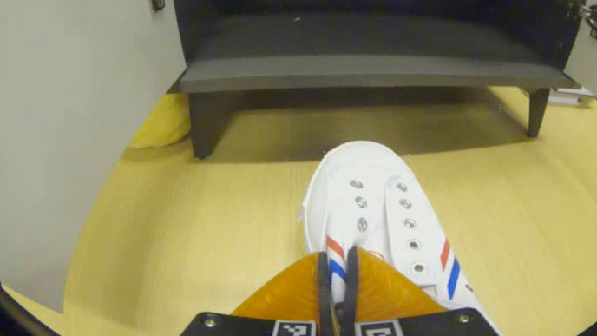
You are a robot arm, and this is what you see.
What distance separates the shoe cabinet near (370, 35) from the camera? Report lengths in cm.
26.5 centimeters

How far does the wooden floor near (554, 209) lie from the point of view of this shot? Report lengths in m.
0.222 meters

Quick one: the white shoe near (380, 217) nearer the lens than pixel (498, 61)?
yes

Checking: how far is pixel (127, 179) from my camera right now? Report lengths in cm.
30.6 centimeters

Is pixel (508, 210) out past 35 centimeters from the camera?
no

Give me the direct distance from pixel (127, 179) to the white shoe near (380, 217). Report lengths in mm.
302 millimeters

